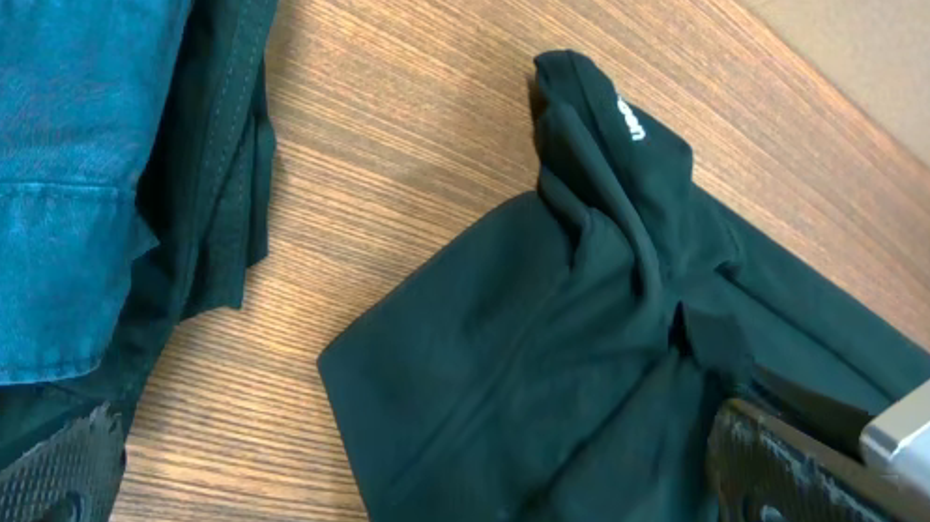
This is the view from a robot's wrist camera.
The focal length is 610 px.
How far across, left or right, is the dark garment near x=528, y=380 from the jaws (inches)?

Roughly 1.9 in to the right for the dark garment near x=528, y=380.

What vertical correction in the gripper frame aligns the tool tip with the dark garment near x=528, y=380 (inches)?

The gripper's vertical error to the dark garment near x=528, y=380, expressed in its own frame, is 4.5 in down.

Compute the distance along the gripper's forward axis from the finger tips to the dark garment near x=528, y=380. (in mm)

Something like 142 mm.

